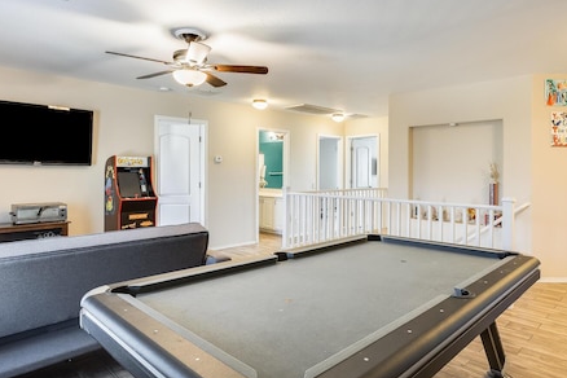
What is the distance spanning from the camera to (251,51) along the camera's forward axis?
3.34 metres

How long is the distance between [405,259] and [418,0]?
1630 millimetres

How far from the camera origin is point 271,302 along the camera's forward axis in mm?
1555

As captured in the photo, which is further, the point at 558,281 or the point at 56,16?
the point at 558,281

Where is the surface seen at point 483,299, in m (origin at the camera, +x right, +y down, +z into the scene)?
(0.80, 0.44, 1.49)

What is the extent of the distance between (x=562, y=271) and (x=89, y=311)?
4.85 metres

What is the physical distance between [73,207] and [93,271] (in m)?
2.88

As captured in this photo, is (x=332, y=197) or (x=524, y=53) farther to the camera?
(x=332, y=197)

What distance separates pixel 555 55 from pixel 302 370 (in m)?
3.85

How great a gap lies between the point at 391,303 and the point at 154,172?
4.36 metres

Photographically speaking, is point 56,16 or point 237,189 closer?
point 56,16

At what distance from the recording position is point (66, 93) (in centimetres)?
440

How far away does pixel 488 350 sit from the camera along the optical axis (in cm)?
226

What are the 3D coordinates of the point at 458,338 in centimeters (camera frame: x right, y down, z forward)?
(60, 51, 129)

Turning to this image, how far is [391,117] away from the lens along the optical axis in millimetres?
5351

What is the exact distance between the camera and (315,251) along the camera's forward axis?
2416mm

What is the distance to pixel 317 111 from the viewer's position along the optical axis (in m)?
6.80

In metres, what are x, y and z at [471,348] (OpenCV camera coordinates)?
(1.37, 1.15, 2.73)

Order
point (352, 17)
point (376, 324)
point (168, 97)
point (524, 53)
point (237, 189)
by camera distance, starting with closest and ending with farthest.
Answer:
1. point (376, 324)
2. point (352, 17)
3. point (524, 53)
4. point (168, 97)
5. point (237, 189)

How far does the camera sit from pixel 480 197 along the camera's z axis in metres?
4.74

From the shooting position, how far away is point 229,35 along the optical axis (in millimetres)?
2951

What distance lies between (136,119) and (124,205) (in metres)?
1.26

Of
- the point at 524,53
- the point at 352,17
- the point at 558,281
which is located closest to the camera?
the point at 352,17
